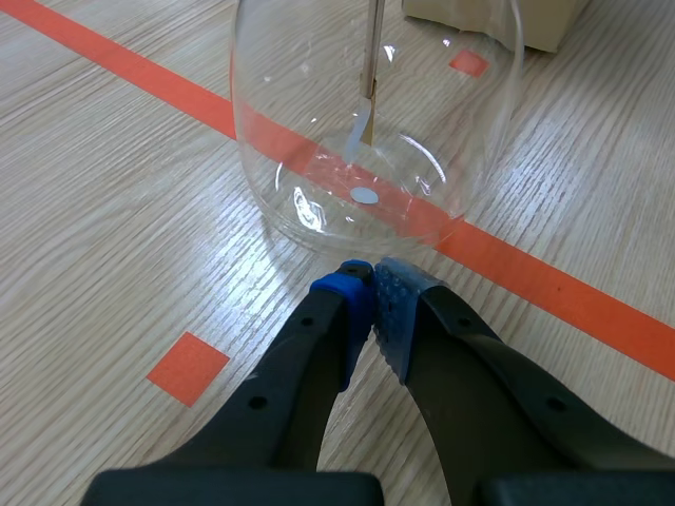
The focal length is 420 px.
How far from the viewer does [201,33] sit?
0.250 m

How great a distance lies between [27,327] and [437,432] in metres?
0.147

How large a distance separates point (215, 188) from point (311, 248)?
54mm

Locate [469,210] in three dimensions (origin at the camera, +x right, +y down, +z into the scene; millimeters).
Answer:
(55, -22, 177)

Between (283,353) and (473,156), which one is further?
(473,156)

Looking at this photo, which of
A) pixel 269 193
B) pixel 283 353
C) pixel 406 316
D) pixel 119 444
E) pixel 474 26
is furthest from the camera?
pixel 474 26

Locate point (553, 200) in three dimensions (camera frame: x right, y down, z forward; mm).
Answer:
(92, -27, 179)

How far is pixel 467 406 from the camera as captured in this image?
0.082 metres

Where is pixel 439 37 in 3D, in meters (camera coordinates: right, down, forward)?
(0.059, -0.135, 0.246)

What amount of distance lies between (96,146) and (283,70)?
10.4 cm

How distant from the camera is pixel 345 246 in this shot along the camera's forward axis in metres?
0.167

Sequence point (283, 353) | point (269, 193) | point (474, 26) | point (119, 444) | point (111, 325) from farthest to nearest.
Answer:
point (474, 26) → point (269, 193) → point (111, 325) → point (119, 444) → point (283, 353)

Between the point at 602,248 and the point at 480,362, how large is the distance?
4.81 inches

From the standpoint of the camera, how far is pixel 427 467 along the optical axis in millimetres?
124

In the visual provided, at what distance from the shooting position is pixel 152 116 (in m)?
0.209

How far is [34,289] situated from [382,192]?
0.144 meters

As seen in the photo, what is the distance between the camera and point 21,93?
0.220 m

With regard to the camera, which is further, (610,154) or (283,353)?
(610,154)

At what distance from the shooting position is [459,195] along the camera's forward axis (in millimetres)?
181

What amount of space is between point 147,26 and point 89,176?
126 millimetres

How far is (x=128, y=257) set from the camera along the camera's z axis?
0.540 feet

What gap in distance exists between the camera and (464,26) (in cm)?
24.6

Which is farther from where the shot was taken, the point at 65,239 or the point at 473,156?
the point at 473,156
